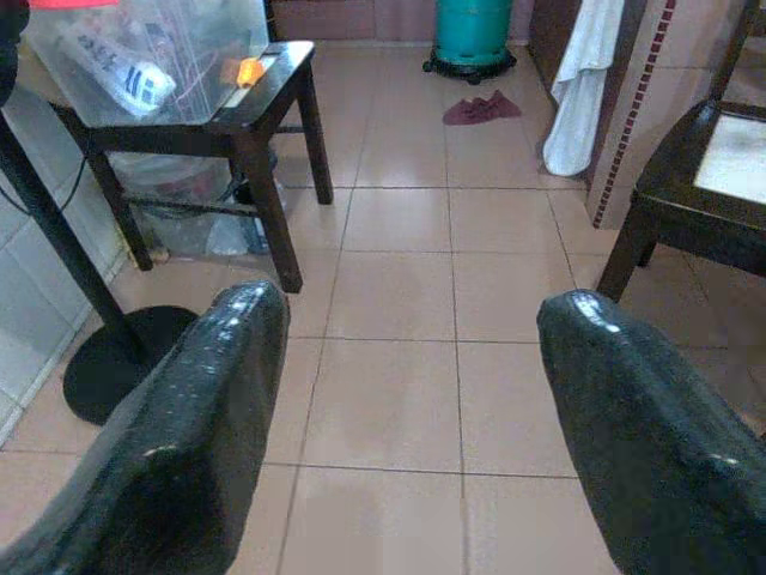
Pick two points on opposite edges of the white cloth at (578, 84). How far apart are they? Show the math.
Actual span ~ 11.6 cm
Opposite edges: (556, 80), (603, 90)
Span in the image = sqrt((603 - 556)**2 + (90 - 80)**2) = 48 px
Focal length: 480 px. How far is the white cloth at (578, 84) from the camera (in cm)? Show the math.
Depth = focal length * actual span / span in the image = 480 * 11.6 / 48 = 116.0 cm
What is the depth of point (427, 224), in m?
1.242
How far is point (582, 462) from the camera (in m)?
0.084
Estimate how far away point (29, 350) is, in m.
0.917
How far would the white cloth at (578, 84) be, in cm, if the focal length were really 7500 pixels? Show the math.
Depth = focal length * actual span / span in the image = 7500 * 11.6 / 48 = 1812.5 cm
